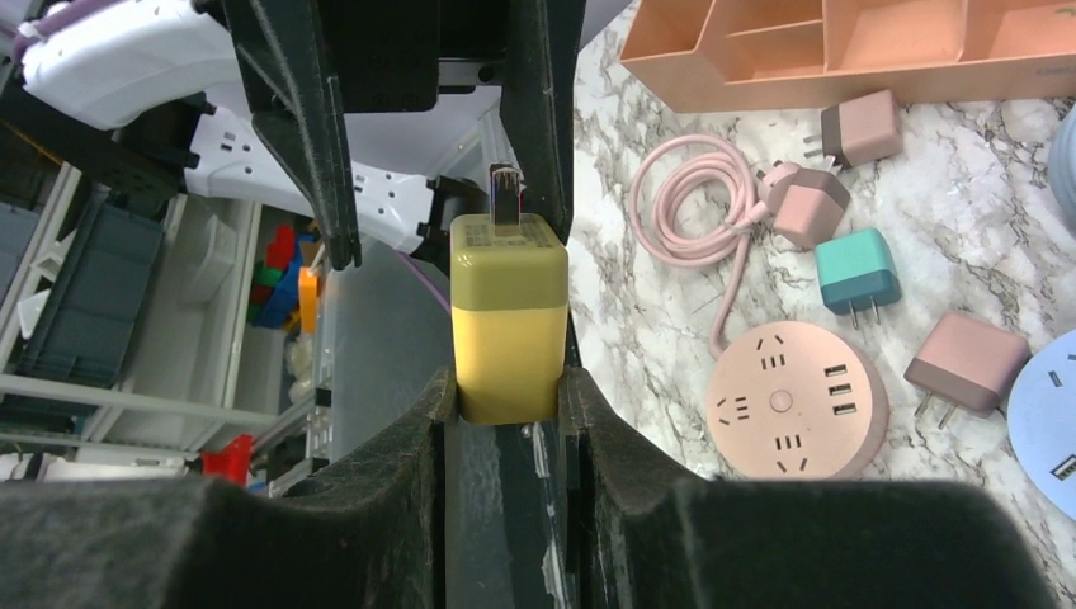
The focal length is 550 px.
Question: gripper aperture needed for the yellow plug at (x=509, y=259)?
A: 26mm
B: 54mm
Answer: A

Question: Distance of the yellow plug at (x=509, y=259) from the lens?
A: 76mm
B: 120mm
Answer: B

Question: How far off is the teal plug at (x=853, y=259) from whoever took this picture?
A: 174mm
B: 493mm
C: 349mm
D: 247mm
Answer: C

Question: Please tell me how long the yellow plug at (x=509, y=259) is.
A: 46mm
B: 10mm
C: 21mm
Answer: A

